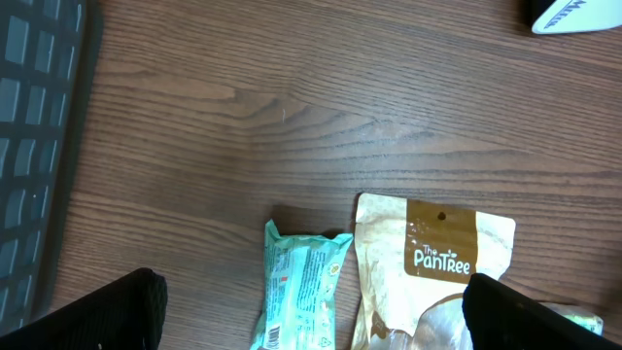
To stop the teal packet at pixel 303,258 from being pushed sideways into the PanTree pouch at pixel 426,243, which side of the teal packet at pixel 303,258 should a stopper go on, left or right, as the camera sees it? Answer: right
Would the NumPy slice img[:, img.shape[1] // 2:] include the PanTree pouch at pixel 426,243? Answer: yes
